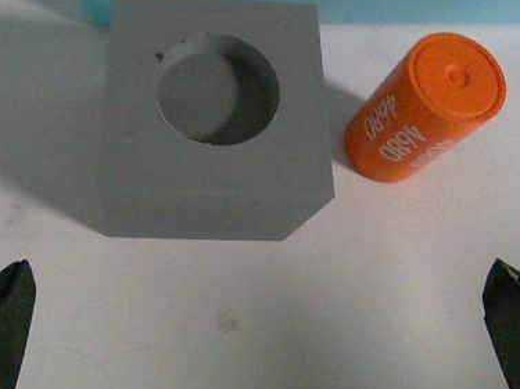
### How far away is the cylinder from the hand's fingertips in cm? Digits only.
16.1

